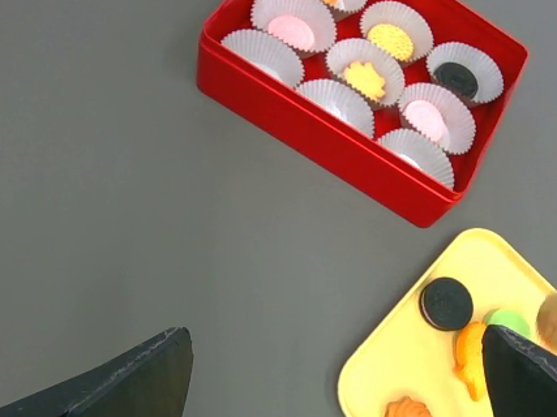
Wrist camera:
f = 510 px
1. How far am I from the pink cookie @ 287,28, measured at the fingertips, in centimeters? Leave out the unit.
40.7
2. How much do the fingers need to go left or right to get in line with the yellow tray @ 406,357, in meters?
right: 0.057
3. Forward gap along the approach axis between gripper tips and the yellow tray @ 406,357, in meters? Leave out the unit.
0.132
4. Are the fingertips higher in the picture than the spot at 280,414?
yes
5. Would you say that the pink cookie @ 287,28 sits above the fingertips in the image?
yes
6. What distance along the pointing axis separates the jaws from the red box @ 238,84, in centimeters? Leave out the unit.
29.7
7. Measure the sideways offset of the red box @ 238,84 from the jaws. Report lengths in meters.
left: 0.080
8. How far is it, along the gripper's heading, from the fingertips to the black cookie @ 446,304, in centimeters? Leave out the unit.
17.4
